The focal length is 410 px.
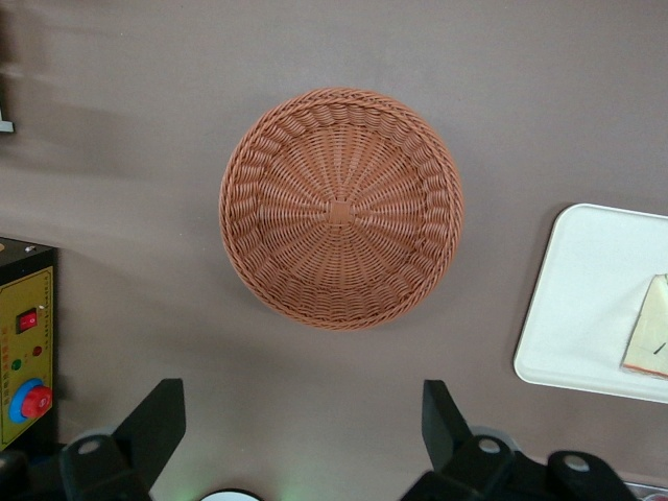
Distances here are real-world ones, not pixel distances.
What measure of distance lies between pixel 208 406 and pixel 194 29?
0.527 meters

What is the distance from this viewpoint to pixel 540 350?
22.91 inches

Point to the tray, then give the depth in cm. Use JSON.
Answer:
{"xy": [591, 302], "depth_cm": 56.1}

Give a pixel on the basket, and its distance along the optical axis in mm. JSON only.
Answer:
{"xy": [341, 209], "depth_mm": 523}

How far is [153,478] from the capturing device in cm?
12.2

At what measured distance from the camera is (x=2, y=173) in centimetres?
54.2

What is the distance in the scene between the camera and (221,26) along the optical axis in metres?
0.489

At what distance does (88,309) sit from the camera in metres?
0.588

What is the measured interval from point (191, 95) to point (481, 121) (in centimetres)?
36.8

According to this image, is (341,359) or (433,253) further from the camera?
(341,359)

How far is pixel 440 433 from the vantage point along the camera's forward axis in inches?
4.72

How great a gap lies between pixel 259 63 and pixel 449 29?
233 millimetres

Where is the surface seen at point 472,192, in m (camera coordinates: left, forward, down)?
(-0.178, 0.530, -0.083)

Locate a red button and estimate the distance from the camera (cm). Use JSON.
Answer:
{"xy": [38, 402], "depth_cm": 54.6}

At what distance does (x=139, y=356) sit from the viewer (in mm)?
605

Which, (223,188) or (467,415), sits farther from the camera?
(467,415)

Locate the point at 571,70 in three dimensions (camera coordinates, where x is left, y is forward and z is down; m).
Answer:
(-0.286, 0.490, -0.226)

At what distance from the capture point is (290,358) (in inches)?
23.58

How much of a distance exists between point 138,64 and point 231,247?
0.846 ft

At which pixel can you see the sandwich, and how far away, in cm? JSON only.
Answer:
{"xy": [649, 339], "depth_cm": 56.8}

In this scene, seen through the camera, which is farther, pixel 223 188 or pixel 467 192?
pixel 467 192
